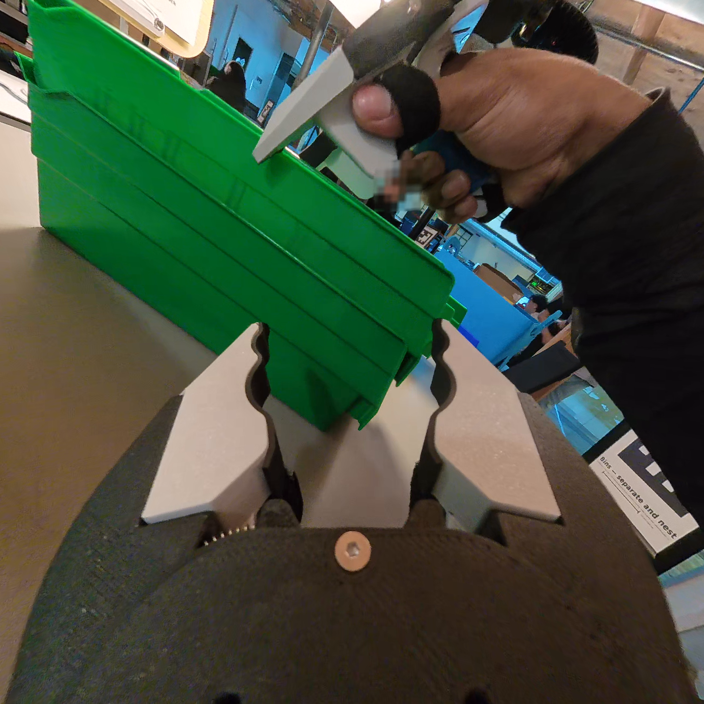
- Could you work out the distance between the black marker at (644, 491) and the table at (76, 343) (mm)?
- 855 millimeters
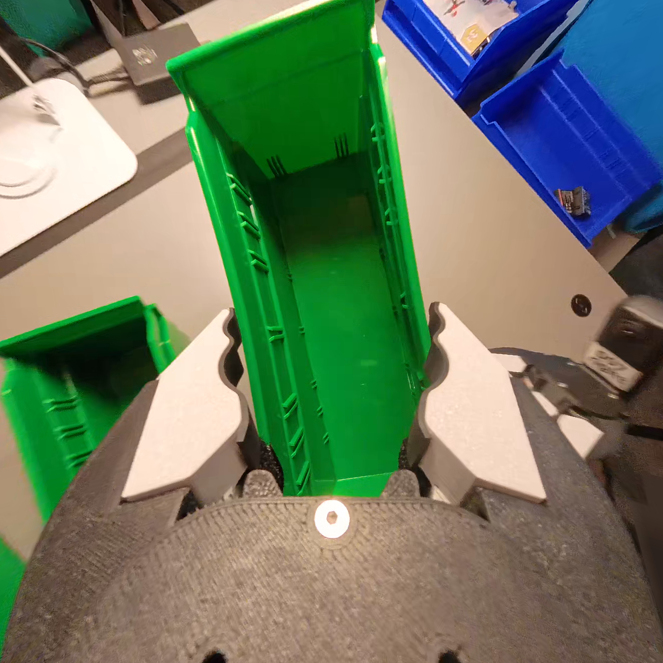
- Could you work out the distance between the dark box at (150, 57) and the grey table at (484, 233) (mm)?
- 505 millimeters
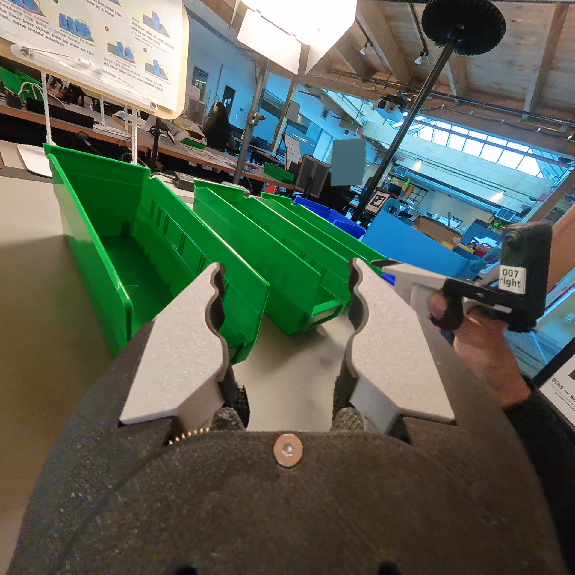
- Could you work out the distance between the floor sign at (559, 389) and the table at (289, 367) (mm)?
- 679 millimeters
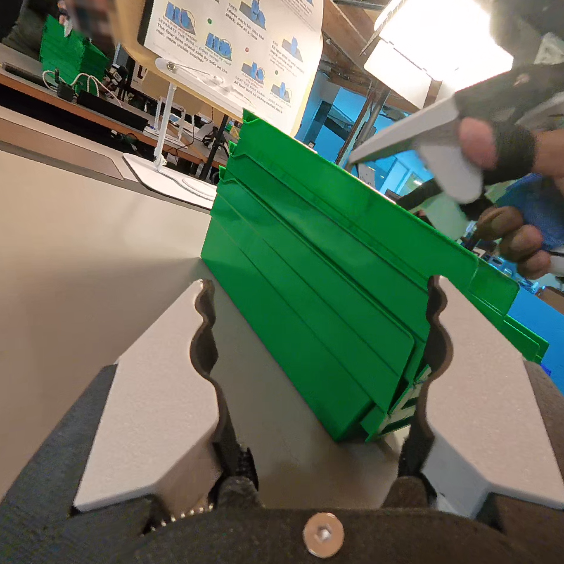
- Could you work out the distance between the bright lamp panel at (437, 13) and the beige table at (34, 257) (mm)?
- 728 millimeters
